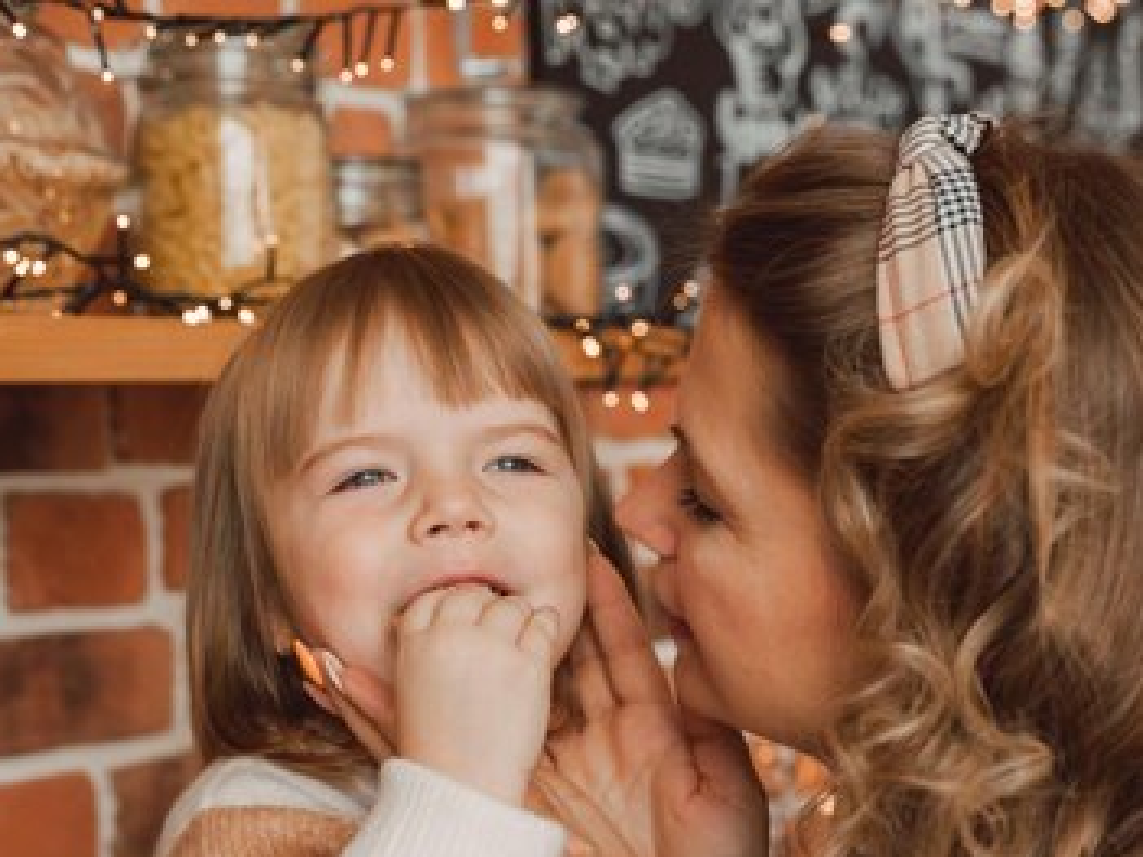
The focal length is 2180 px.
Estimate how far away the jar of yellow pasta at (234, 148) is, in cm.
130.7
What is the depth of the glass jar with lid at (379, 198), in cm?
149.3
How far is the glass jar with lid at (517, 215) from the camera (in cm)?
156.5
